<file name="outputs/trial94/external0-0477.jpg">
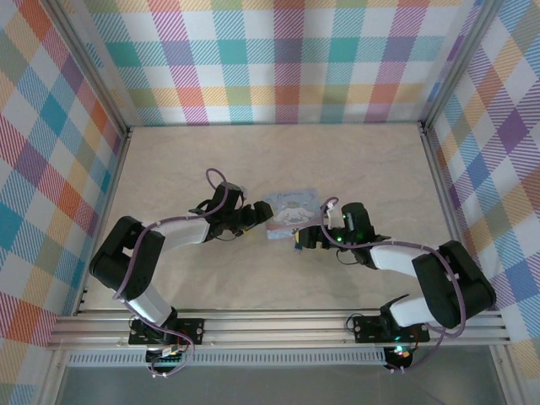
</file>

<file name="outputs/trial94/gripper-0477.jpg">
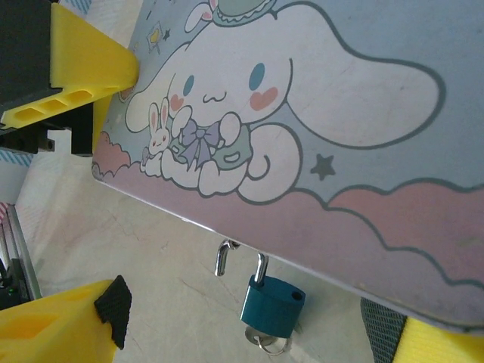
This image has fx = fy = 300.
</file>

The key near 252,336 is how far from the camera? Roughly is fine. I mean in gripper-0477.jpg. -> Close to 0.15 m.
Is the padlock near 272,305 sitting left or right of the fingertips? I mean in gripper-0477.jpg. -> It's right for the padlock near 272,305.
